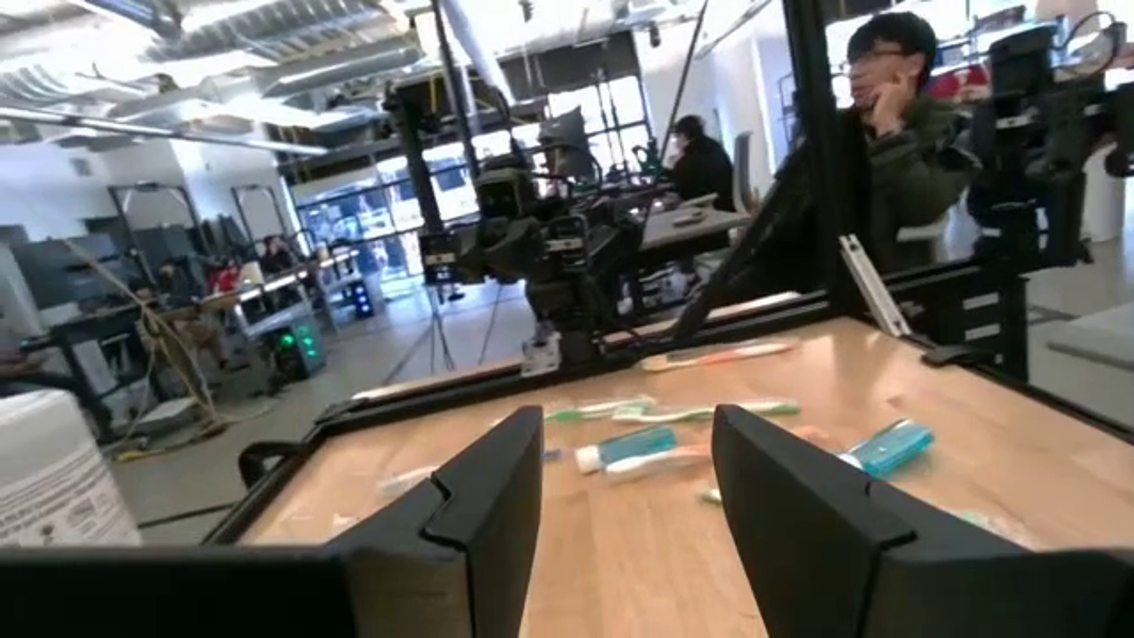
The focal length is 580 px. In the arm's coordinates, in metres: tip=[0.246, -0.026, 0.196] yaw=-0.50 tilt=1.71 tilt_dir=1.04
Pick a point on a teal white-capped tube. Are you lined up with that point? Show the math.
Teal white-capped tube: pixel (656, 440)
Going straight down, the gripper lands: below the image
Error right in the image ≈ 0.022 m
Error up in the image ≈ 0.405 m
Image right, in the arm's axes = (cos(yaw), sin(yaw)) = (cos(-0.50), sin(-0.50)) = (0.878, -0.479)
Image up, in the arm's axes = (-sin(yaw), cos(yaw)) = (0.479, 0.878)
Move = error right × image right + error up × image up = 0.022 × (0.878, -0.479) + 0.405 × (0.479, 0.878) = (0.213, 0.345) m
Goal = tip + move = (0.246, -0.026) + (0.213, 0.345) = (0.459, 0.319) m
Distance to move = √(0.213² + 0.345²) = 0.405 m
Lined up (within 0.02 m)? 0.405 ≥ 0.02, so no
